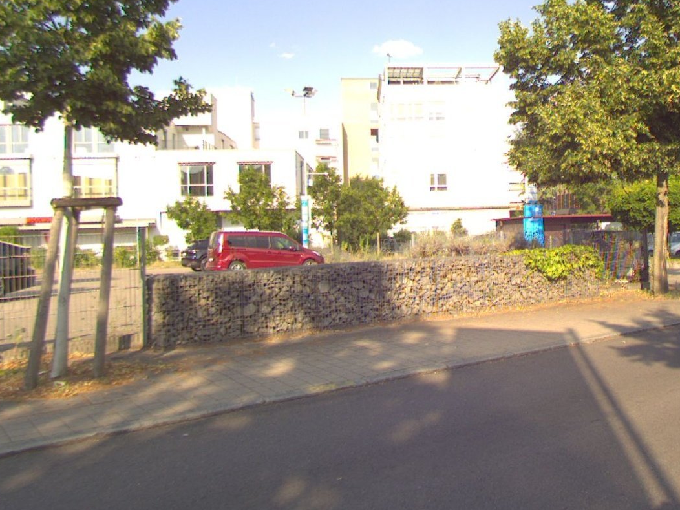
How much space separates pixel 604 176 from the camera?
461 inches

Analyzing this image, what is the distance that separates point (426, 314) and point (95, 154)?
52432 millimetres

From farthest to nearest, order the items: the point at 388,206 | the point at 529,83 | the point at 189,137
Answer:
the point at 189,137, the point at 388,206, the point at 529,83

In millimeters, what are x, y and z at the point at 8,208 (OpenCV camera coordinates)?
(-26804, -3803, 57423)

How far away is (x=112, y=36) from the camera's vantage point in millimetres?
5805

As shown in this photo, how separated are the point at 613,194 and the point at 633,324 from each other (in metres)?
16.9

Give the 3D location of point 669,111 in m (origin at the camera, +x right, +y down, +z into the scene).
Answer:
(6.24, -2.60, 11.29)

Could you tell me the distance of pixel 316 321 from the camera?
8571 millimetres

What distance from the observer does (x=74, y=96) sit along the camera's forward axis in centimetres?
577

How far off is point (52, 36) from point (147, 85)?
1.22 meters

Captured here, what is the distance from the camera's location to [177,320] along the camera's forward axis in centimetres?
765

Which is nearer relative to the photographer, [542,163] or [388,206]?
[542,163]

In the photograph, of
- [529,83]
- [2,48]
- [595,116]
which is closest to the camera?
[2,48]

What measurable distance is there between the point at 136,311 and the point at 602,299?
7647 millimetres

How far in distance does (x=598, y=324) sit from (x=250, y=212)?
1429 inches

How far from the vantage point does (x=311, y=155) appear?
7978 centimetres

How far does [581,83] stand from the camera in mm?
10709

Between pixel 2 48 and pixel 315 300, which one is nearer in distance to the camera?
pixel 2 48

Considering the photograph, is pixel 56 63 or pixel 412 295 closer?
pixel 56 63

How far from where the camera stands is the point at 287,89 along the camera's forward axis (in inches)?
1212

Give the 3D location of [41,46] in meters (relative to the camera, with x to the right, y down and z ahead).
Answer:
(-2.79, -1.91, 6.48)

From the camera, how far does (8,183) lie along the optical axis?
5797 centimetres

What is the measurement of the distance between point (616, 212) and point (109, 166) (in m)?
48.6
